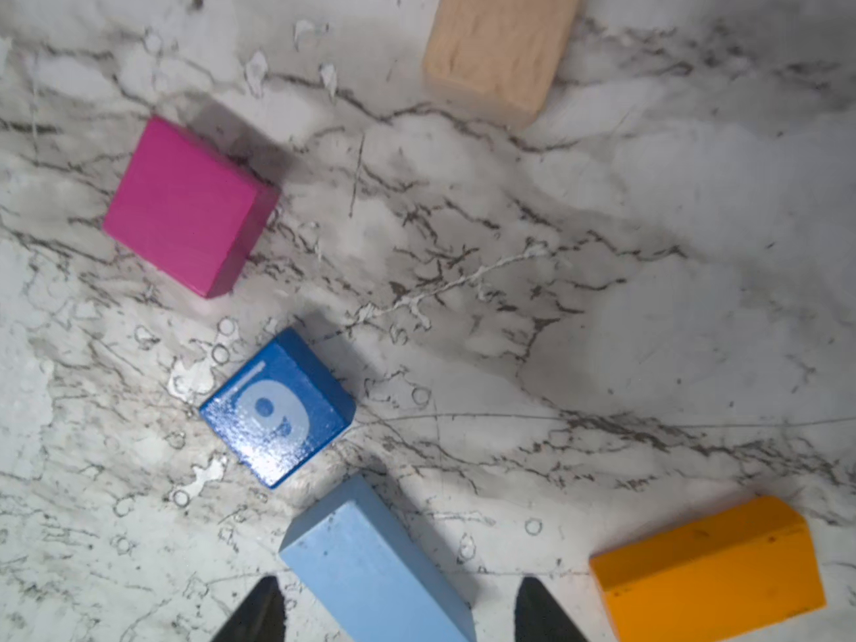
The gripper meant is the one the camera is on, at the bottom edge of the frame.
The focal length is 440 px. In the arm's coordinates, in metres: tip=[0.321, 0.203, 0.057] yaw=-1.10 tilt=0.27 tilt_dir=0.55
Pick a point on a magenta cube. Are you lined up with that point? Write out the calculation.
Magenta cube: pixel (190, 210)
Spot straight below the gripper: (401, 495)
Error right in the picture: about -0.051 m
Error up in the picture: about 0.079 m
Picture right, in the arm's axes = (cos(yaw), sin(yaw)) = (cos(-1.10), sin(-1.10)) = (0.454, -0.891)
Picture up, in the arm's axes = (-sin(yaw), cos(yaw)) = (0.891, 0.454)
Move = error right * picture right + error up * picture up = -0.051 * (0.454, -0.891) + 0.079 * (0.891, 0.454) = (0.047, 0.081) m
Target = tip + move = (0.321, 0.203) + (0.047, 0.081) = (0.368, 0.284) m
Distance to move = sqrt(0.047^2 + 0.081^2) = 0.094 m
Lined up (within 0.02 m)? 0.094 >= 0.02, so no
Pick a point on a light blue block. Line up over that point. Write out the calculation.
Light blue block: pixel (348, 550)
Spot straight below the gripper: (401, 495)
Error right in the picture: about -0.016 m
Error up in the picture: about -0.009 m
Picture right, in the arm's axes = (cos(yaw), sin(yaw)) = (cos(-1.10), sin(-1.10)) = (0.454, -0.891)
Picture up, in the arm's axes = (-sin(yaw), cos(yaw)) = (0.891, 0.454)
Move = error right * picture right + error up * picture up = -0.016 * (0.454, -0.891) + (-0.009) * (0.891, 0.454) = (-0.015, 0.010) m
Target = tip + move = (0.321, 0.203) + (-0.015, 0.010) = (0.306, 0.213) m
Distance to move = sqrt((-0.015)^2 + 0.010^2) = 0.018 m
Lined up before the move (within 0.02 m)? 0.018 < 0.02, so yes
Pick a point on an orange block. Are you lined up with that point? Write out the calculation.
Orange block: pixel (720, 577)
Spot straight below the gripper: (401, 495)
Error right in the picture: about 0.091 m
Error up in the picture: about -0.015 m
Picture right, in the arm's axes = (cos(yaw), sin(yaw)) = (cos(-1.10), sin(-1.10)) = (0.454, -0.891)
Picture up, in the arm's axes = (-sin(yaw), cos(yaw)) = (0.891, 0.454)
Move = error right * picture right + error up * picture up = 0.091 * (0.454, -0.891) + (-0.015) * (0.891, 0.454) = (0.028, -0.088) m
Target = tip + move = (0.321, 0.203) + (0.028, -0.088) = (0.349, 0.115) m
Distance to move = sqrt(0.028^2 + (-0.088)^2) = 0.092 m
Lined up (within 0.02 m)? 0.092 >= 0.02, so no
